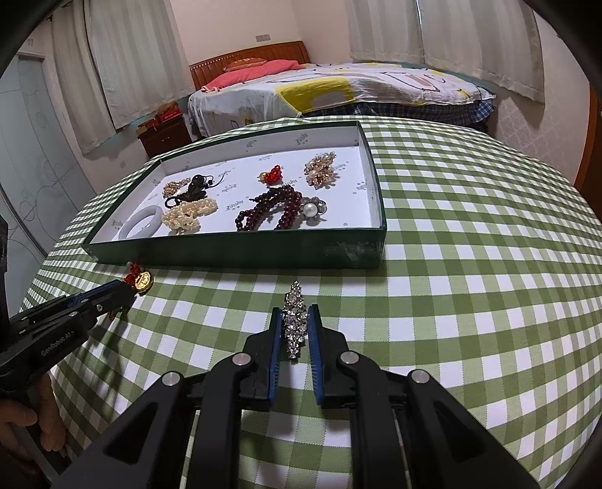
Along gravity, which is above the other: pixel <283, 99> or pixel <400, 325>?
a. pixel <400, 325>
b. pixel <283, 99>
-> b
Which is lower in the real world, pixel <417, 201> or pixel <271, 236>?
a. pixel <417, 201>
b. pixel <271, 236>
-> a
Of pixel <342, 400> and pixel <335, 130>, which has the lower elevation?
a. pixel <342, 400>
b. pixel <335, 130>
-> b
